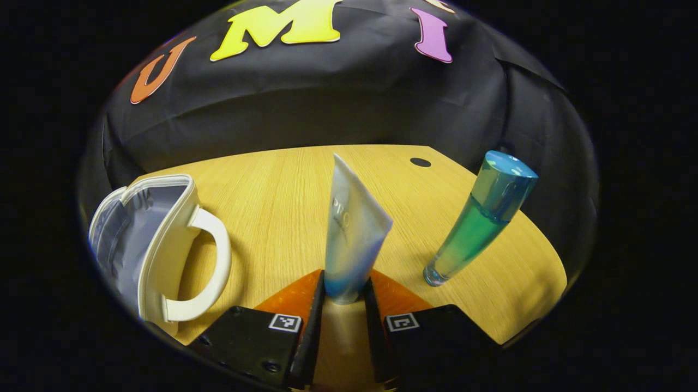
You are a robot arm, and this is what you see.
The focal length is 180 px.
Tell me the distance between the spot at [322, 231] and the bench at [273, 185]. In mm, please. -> approx. 140 mm
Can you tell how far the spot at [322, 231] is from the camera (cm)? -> approx. 19.8 cm
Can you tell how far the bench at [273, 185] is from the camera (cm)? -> approx. 27.4 cm
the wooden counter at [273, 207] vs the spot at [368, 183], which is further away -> the spot at [368, 183]
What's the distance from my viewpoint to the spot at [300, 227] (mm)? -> approx. 202 mm
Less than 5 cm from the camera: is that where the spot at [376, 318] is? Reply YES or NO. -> NO
